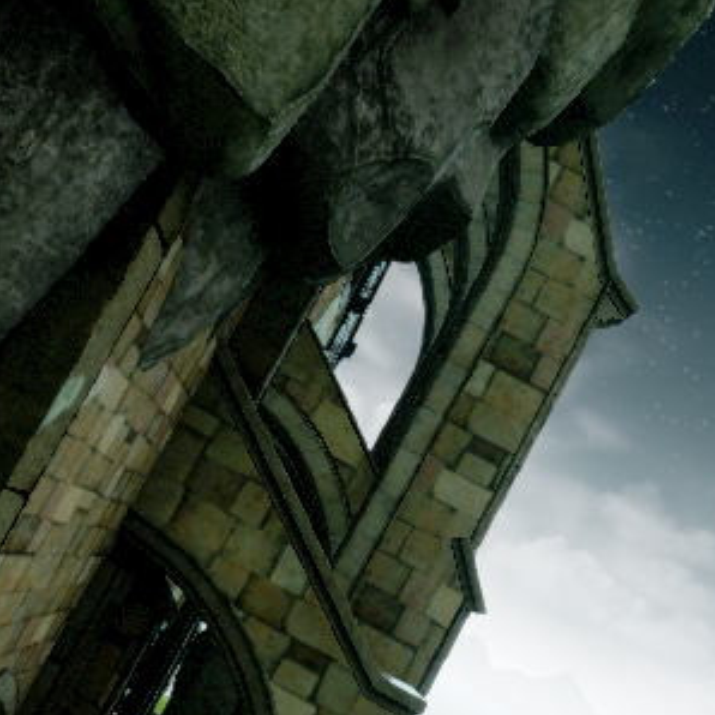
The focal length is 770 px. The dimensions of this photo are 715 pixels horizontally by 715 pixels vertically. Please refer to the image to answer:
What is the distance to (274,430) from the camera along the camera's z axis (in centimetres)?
1441

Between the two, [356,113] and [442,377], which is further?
[442,377]

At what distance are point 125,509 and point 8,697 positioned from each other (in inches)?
104

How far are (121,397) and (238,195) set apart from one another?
2.14 metres

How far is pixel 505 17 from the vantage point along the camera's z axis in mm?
8084

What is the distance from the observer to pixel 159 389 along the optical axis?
8.40 meters

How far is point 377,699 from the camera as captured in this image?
914cm

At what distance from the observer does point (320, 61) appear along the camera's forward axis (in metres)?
5.78

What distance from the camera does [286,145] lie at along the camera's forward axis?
6.81m

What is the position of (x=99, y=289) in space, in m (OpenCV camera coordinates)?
(-2.05, -0.50, 6.13)

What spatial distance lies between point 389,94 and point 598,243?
9520 mm

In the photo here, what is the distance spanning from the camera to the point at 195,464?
9823 mm

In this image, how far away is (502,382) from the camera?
14.9 metres

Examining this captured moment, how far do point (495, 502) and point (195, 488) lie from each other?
663cm

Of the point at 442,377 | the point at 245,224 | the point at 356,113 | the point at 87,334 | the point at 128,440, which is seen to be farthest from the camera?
the point at 442,377

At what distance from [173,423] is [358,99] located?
4662 mm

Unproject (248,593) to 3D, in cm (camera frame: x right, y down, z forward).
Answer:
(-140, 306, 944)

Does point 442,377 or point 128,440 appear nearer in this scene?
point 128,440

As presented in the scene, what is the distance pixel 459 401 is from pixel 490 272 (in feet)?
8.30

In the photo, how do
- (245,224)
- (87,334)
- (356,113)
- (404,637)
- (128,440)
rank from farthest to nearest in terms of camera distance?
(404,637) → (128,440) → (245,224) → (356,113) → (87,334)

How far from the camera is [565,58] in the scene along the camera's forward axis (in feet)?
28.4

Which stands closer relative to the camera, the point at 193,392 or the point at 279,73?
the point at 279,73

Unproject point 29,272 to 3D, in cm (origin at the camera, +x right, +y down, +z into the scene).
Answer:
(-250, -61, 586)
